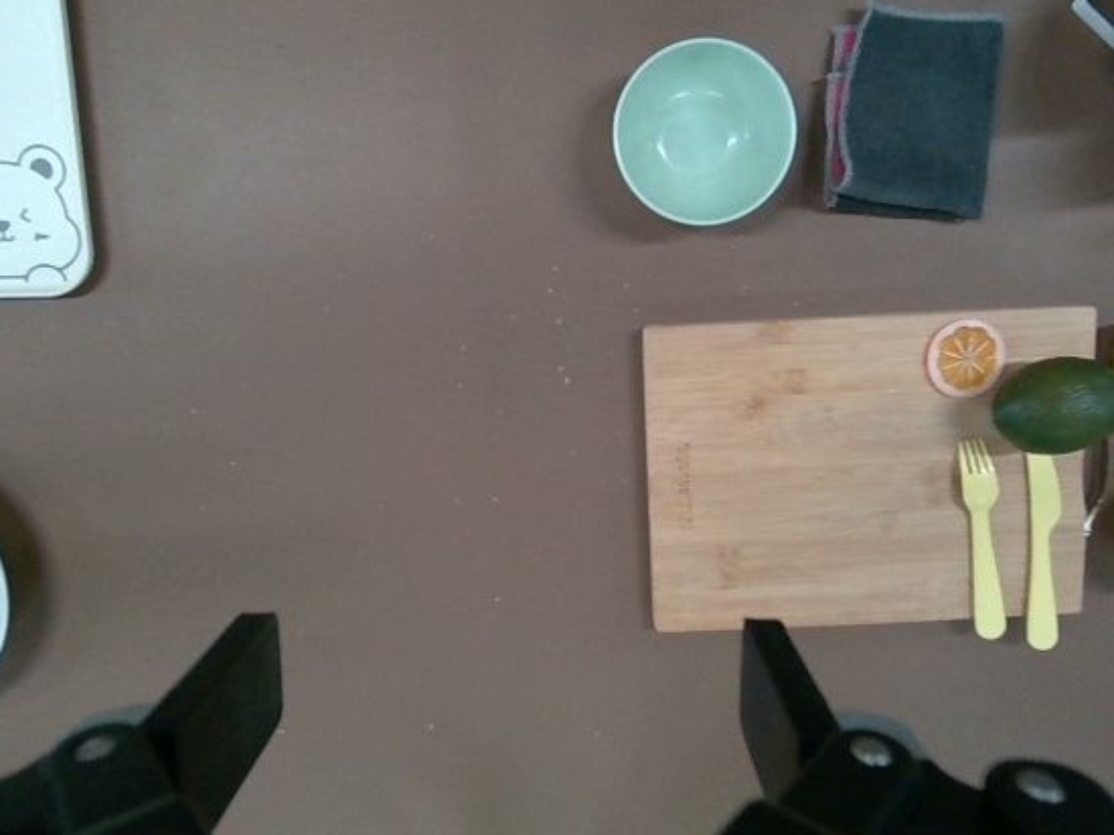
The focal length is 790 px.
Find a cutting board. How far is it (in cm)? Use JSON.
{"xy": [805, 491], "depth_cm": 58.5}
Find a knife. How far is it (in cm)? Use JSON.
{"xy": [1044, 485], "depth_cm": 57.7}
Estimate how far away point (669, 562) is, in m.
0.596
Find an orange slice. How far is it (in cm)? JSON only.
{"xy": [967, 349], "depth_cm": 56.3}
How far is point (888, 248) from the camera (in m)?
0.572
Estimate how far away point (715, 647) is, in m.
0.622
